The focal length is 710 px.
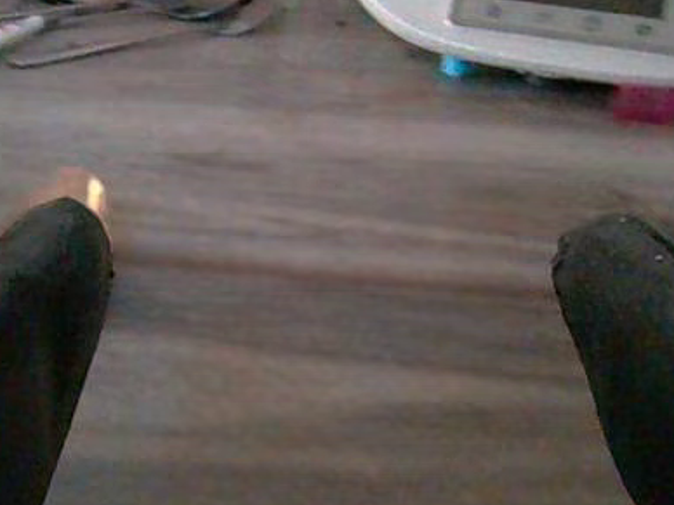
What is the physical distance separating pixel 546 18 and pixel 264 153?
0.561 feet

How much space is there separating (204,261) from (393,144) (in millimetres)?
121

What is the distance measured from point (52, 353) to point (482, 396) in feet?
0.463

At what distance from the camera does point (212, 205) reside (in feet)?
0.855

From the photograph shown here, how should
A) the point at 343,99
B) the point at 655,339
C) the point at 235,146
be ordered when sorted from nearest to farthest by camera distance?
the point at 655,339 < the point at 235,146 < the point at 343,99

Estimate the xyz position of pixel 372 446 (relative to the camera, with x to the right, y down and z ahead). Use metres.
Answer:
(0.008, 0.048, 0.180)

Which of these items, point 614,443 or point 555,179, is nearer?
point 614,443

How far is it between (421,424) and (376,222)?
0.305 feet

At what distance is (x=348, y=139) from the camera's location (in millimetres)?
318

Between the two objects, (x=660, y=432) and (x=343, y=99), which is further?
(x=343, y=99)

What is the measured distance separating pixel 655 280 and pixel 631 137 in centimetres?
28.9

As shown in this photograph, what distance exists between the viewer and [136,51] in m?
0.387

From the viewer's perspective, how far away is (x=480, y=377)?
204mm

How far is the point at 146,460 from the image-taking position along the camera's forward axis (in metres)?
0.169

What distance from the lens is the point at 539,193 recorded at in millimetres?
293

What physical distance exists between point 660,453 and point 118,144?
0.258 meters

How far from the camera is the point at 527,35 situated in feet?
1.184

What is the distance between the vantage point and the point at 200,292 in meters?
0.220

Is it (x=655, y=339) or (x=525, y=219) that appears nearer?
(x=655, y=339)

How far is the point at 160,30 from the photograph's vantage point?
418mm

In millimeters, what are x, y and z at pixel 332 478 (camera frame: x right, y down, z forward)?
(-1, 53, 172)

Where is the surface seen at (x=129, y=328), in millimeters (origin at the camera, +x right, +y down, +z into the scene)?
(-61, 22, 204)

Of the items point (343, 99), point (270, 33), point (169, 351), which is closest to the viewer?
point (169, 351)
